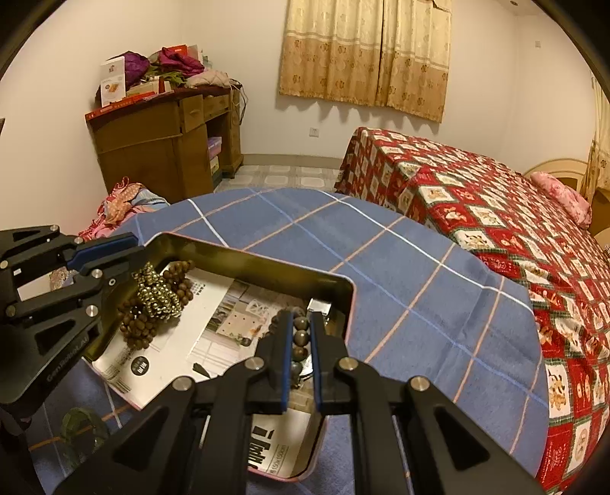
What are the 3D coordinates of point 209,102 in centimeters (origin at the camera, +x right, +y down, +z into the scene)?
(-52.3, -92.9, 107.6)

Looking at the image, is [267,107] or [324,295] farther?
[267,107]

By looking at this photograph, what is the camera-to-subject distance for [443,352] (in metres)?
0.173

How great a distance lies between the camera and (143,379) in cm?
14.0

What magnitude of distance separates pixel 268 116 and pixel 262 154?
1.243ft

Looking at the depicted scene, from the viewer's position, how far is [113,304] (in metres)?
0.160

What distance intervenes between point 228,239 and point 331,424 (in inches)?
9.00

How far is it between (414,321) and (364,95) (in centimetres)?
202.8

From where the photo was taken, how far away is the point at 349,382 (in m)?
0.069

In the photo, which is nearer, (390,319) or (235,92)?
(390,319)

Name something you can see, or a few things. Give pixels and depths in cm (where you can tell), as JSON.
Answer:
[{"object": "red patterned bed", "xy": [496, 229], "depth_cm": 34.2}, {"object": "tin", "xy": [267, 267], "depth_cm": 19.8}, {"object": "wooden cabinet", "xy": [160, 141], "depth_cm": 83.8}, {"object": "green bangle", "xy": [82, 423]}, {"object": "dark bead bracelet", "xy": [301, 337]}]

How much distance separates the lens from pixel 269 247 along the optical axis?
0.271m

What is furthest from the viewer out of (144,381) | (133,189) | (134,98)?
(133,189)

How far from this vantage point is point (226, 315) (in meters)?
0.197

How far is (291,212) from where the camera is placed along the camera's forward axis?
0.318 m

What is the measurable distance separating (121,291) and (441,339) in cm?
30.4

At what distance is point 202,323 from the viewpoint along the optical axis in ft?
0.618

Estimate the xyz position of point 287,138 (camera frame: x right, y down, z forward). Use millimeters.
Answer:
(-94, -1114, 1943)
